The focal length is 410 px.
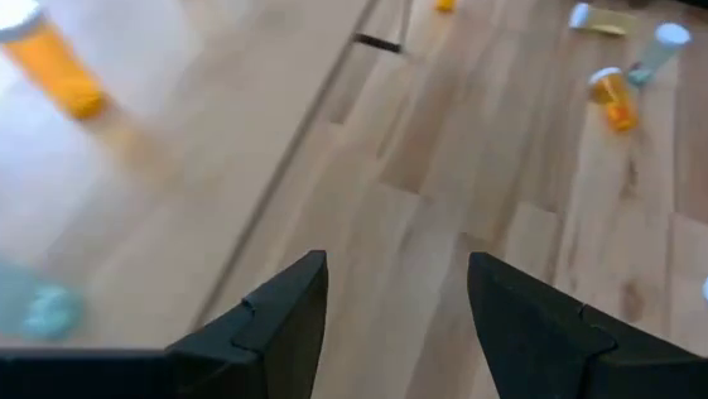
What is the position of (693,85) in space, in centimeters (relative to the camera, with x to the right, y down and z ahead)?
(36.7, -12.3, 42.3)

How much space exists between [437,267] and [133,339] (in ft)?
0.757

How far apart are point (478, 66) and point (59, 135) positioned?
37.6 cm

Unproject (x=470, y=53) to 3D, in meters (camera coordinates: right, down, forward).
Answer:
(0.127, -0.159, 0.441)

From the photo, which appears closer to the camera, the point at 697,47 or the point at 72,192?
the point at 72,192

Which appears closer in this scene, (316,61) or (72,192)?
(72,192)

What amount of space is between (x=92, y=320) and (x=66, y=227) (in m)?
0.049

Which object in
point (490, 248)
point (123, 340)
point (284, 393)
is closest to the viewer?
point (284, 393)

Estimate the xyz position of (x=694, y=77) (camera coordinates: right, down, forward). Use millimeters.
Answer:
(372, -133, 428)

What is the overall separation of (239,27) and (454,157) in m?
0.221

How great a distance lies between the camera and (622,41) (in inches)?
17.76

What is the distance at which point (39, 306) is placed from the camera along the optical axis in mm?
178

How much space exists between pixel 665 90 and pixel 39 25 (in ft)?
1.731

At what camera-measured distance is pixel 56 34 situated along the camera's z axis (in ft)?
0.624

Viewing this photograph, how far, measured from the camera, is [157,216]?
19.7cm

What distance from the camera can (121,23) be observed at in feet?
0.838

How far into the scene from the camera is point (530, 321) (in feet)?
0.244

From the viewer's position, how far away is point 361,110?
0.407 metres

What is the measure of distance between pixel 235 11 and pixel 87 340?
0.661 feet

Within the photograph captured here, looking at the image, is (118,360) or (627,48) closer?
(118,360)

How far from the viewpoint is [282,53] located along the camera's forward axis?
0.244 metres

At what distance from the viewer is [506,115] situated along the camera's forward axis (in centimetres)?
40.4

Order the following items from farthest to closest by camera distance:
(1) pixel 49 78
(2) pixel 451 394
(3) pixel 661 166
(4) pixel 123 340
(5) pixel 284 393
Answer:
(3) pixel 661 166 > (2) pixel 451 394 > (1) pixel 49 78 > (4) pixel 123 340 > (5) pixel 284 393
